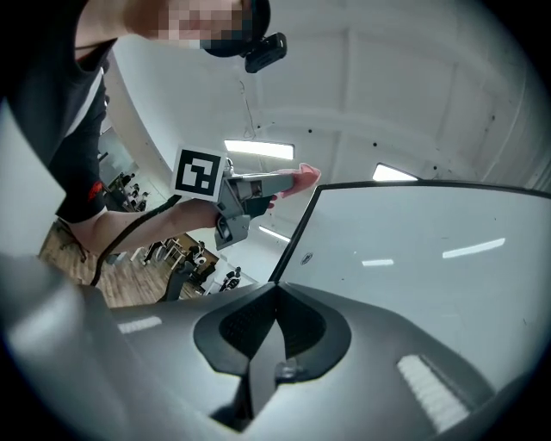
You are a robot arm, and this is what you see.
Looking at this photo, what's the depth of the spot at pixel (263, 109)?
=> 6.2 feet
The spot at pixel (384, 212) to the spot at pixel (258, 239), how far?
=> 16.3 feet
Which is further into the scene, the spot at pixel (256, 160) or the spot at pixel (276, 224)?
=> the spot at pixel (276, 224)
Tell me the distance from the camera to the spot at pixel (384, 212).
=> 0.7 feet
